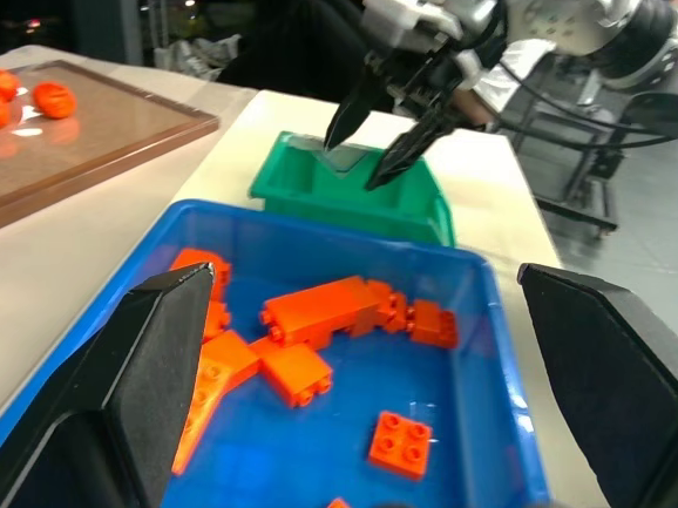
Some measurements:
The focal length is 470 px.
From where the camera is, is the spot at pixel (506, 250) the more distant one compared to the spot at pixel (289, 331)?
yes
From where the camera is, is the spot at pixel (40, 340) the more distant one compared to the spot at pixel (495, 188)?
no
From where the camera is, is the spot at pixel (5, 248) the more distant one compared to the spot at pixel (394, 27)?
yes
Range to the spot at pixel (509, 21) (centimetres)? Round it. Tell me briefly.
The depth is 31 cm.
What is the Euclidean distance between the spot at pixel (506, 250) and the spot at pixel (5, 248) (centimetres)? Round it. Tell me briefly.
approx 41 cm
